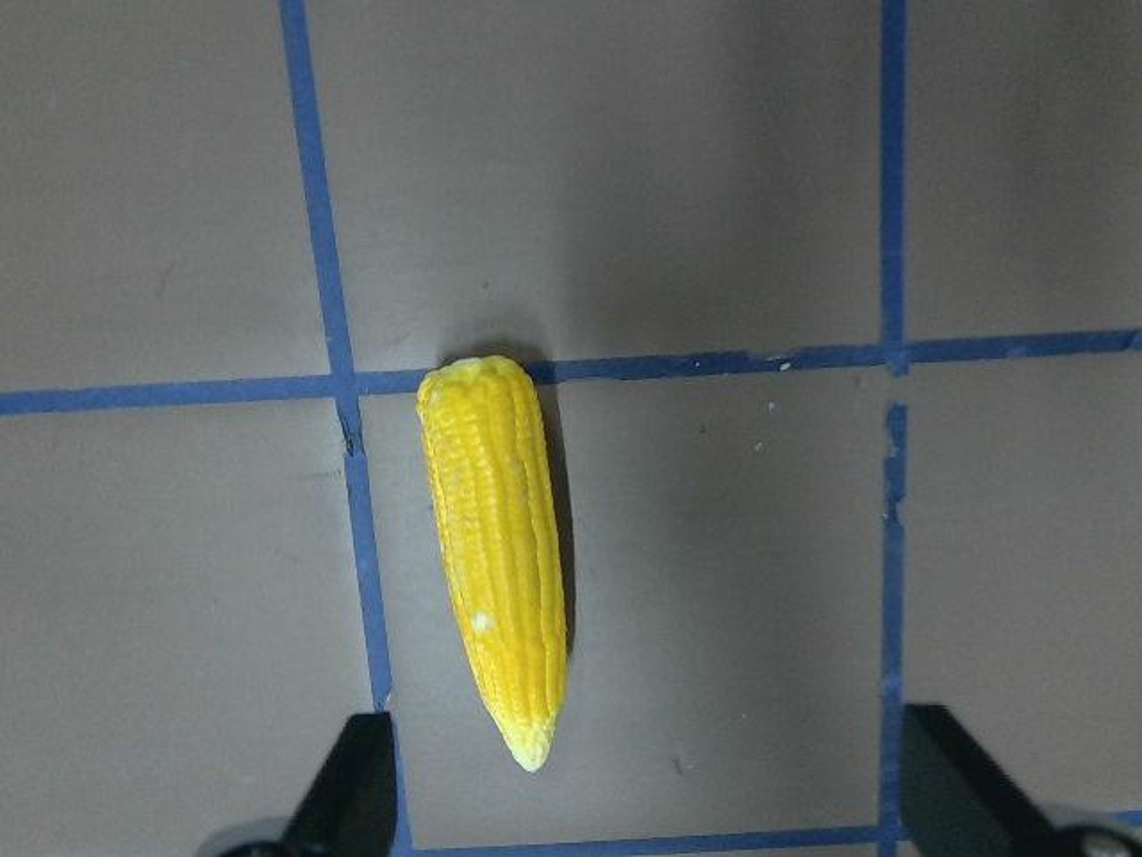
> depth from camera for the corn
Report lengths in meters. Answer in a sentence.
The camera sees the corn at a depth of 0.335 m.
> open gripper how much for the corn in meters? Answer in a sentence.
To grasp the corn, the gripper must open about 0.049 m.
